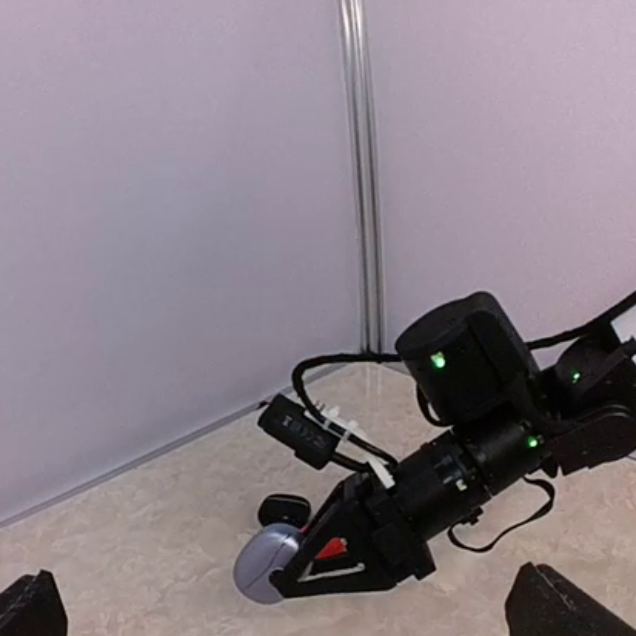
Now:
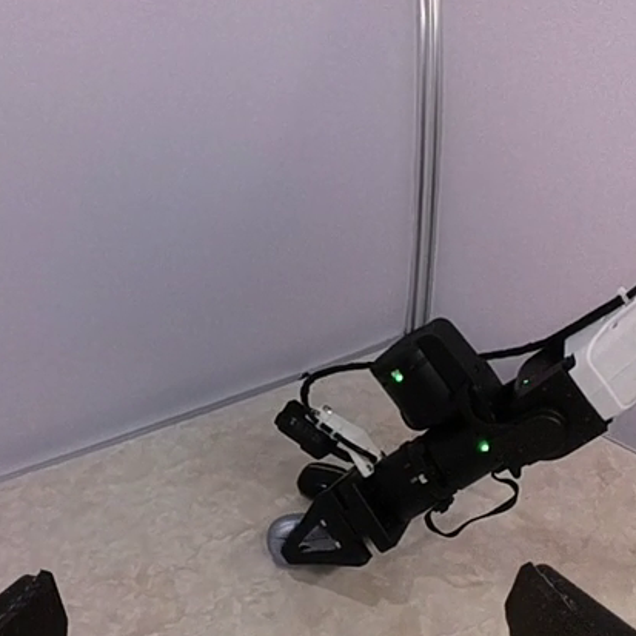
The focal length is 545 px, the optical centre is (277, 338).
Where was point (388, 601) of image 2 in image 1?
[358, 628]
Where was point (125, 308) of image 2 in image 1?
[73, 358]
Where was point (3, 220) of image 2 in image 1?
out of view
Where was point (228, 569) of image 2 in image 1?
[195, 609]
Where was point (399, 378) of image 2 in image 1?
moved
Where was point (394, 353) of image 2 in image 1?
moved
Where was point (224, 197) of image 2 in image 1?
[159, 237]
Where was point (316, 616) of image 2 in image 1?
out of view
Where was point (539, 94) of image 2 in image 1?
[470, 96]
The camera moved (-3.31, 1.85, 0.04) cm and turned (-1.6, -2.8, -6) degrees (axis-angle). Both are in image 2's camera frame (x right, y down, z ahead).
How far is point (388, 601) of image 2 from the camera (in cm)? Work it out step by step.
Same point in image 1: (358, 628)
Lens distortion: too large to triangulate
Estimated depth ≈ 42.5 cm
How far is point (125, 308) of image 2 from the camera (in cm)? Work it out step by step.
Same point in image 1: (73, 358)
Lens distortion: too large to triangulate
Estimated depth ≈ 64.3 cm
